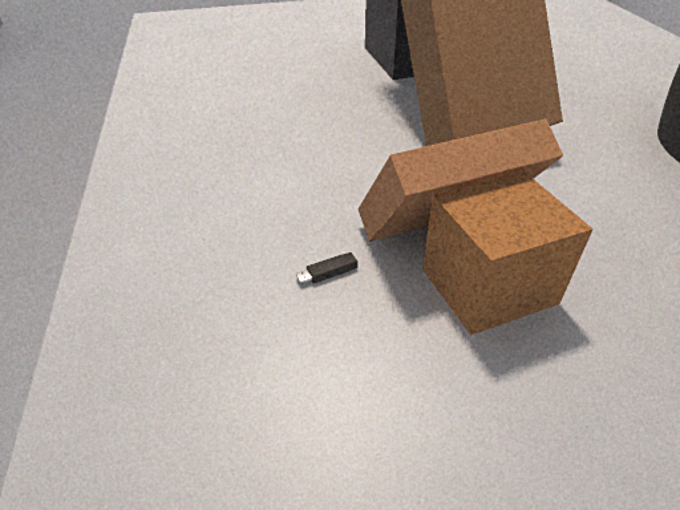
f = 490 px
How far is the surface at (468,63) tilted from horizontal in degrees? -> 51
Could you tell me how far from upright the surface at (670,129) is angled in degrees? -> 8
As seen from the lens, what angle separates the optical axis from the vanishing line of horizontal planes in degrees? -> 43
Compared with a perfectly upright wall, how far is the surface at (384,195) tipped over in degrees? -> 0
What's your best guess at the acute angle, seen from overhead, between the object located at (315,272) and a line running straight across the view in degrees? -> 25
